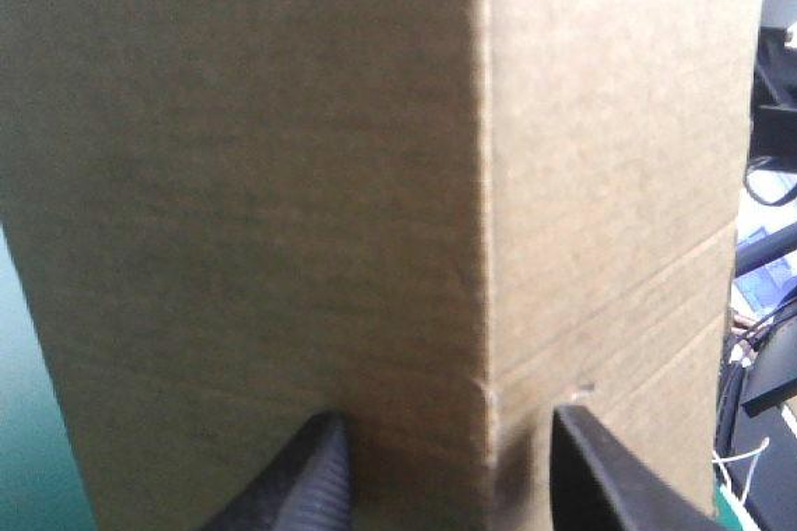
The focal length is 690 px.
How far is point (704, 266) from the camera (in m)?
0.187
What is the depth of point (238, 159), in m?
0.112
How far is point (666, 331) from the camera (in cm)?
17.0
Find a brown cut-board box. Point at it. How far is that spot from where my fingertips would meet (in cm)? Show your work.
Where the fingertips would meet: at (450, 460), depth ≈ 12.0 cm
Brown cut-board box: at (427, 207), depth ≈ 9.9 cm
Ahead = object depth - fingertip depth = 9.9 - 12.0 = -2.1 cm
Right of the fingertips ≈ -0.4 cm
Down from the fingertips ≈ -4.2 cm
Straight-line distance = √(ahead² + right² + down²) = √((-2.1)² + (-0.4)² + (-4.2)²) = 4.7 cm
